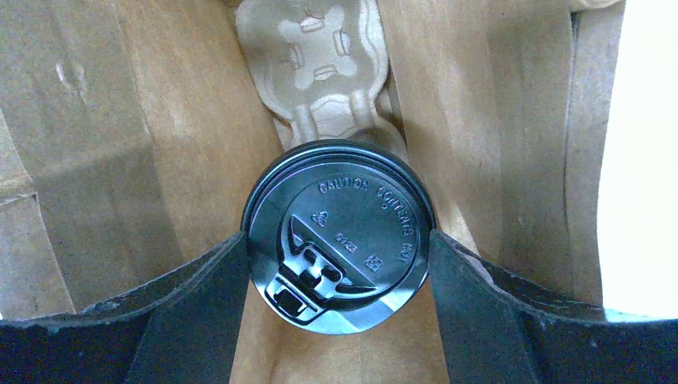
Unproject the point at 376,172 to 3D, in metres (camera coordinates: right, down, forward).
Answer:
(0.013, -0.008, 0.138)

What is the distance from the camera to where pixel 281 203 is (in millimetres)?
140

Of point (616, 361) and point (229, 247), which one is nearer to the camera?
point (616, 361)

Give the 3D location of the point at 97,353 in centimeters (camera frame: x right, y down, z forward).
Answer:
(-3.8, 2.4, 5.2)

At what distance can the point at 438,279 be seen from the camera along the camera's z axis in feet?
0.400

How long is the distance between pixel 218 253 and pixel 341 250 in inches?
2.08

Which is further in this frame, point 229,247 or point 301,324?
point 301,324

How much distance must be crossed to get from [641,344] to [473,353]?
0.052 metres

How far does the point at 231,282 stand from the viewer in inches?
4.41

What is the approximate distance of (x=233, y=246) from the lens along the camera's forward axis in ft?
0.395

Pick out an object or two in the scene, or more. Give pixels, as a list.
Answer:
- pulp carrier [320,56]

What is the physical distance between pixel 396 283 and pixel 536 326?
0.299 ft

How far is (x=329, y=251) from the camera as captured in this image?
0.146 metres

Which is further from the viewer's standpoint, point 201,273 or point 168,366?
point 201,273

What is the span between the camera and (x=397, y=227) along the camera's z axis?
5.64 inches

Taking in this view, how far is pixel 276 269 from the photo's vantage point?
14.5cm

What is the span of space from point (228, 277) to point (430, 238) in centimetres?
7.5

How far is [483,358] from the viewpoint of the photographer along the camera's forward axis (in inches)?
3.30
